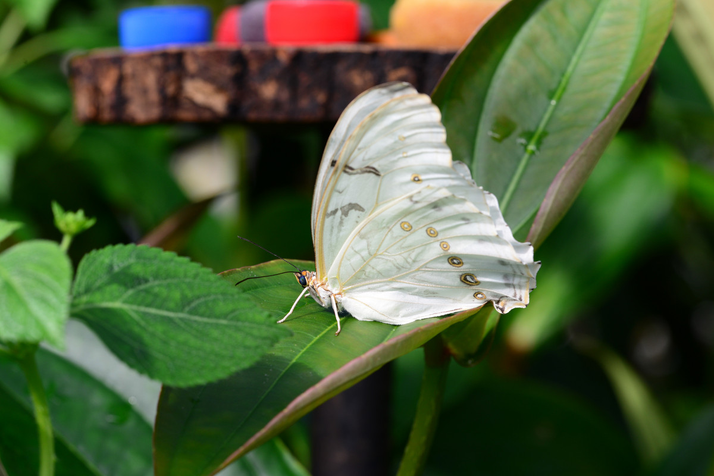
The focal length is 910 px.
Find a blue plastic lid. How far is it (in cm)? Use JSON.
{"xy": [164, 25], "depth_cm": 42.2}
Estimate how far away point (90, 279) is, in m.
0.224
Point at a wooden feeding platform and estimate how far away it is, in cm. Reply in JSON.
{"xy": [240, 81], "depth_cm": 35.7}
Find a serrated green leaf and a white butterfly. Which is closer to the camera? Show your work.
Serrated green leaf: at (170, 315), depth ≈ 21.8 cm
White butterfly: at (407, 220), depth ≈ 30.1 cm
Compare the depths: 21.8 < 30.1
Closer: serrated green leaf
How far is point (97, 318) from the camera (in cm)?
21.9
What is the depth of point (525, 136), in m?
0.287
